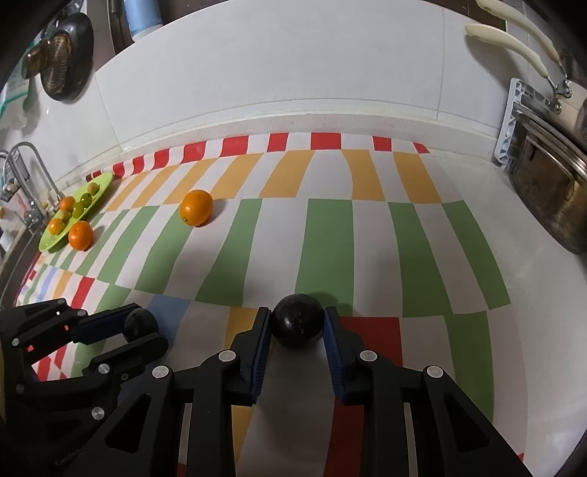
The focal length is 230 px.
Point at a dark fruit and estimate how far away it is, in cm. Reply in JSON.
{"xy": [296, 320], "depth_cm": 10.8}
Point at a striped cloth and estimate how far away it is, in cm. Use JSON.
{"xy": [361, 224], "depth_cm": 18.0}
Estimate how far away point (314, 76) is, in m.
0.240
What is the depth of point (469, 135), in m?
0.242
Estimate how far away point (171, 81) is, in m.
0.237
